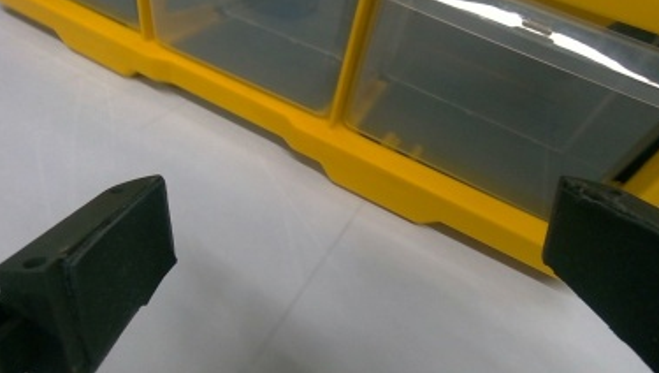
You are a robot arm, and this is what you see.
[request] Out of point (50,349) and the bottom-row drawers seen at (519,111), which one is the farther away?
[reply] the bottom-row drawers seen at (519,111)
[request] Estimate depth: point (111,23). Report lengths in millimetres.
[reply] 219 mm
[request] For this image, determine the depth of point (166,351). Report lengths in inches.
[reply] 5.0 in
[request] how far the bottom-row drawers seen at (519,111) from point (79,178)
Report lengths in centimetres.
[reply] 18.9 cm
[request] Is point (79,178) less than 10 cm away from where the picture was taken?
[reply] no
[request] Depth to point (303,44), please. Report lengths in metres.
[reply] 0.172 m
